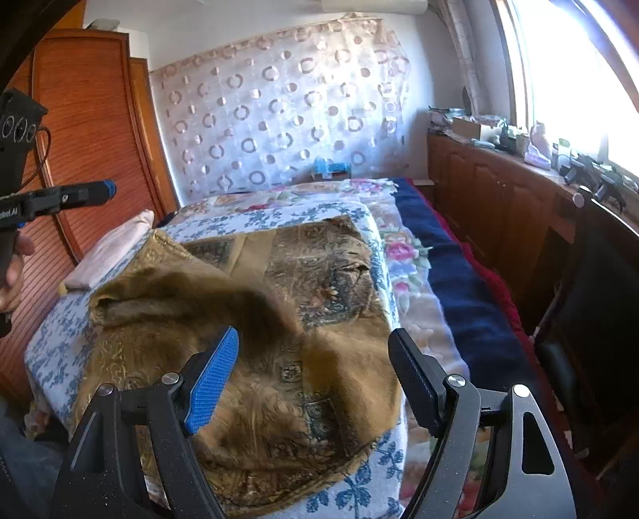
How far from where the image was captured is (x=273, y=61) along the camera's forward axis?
4.975 ft

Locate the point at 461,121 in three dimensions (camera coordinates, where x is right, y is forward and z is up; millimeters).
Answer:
(1033, 1260, 991)

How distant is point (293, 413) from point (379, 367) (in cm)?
6.5

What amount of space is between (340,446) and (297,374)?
0.214ft

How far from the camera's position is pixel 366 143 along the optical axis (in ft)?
6.188

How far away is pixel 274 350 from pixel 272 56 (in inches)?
88.34

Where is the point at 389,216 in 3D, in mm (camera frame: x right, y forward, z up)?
(328, 991, 202)

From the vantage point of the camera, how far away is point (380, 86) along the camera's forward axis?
158.5 cm

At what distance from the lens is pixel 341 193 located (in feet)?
4.249

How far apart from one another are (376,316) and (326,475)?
0.135 metres

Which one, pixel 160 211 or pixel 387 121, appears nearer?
pixel 160 211

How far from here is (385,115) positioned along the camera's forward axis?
5.662 feet

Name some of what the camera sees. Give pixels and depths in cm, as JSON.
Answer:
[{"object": "bed", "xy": [375, 459], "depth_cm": 11.9}, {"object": "gold cloth", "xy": [259, 359], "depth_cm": 18.6}]

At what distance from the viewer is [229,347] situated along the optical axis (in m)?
0.101

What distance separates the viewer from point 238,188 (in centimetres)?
218.6

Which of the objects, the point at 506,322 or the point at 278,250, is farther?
the point at 506,322

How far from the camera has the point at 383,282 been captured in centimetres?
26.4

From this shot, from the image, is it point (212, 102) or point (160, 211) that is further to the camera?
point (212, 102)
